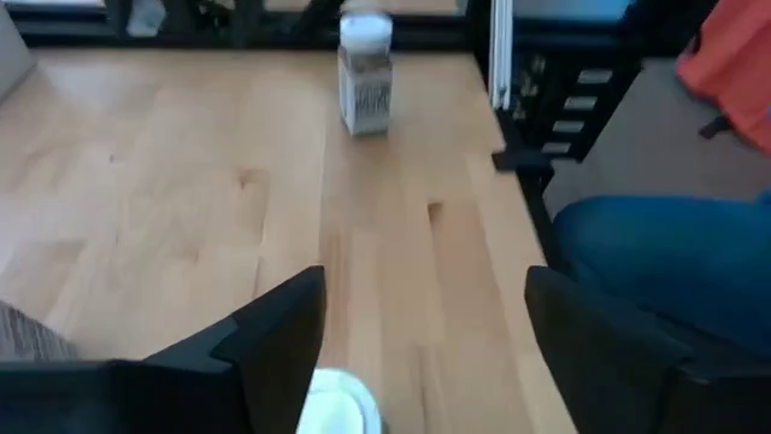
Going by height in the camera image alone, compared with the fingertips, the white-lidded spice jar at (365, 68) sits higher.
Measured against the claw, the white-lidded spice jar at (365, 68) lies left.
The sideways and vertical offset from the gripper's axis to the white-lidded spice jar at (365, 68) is 1.2 inches left and 2.6 inches up.
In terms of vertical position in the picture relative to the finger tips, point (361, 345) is further down.
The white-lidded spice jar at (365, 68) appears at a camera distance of 13.5 inches.
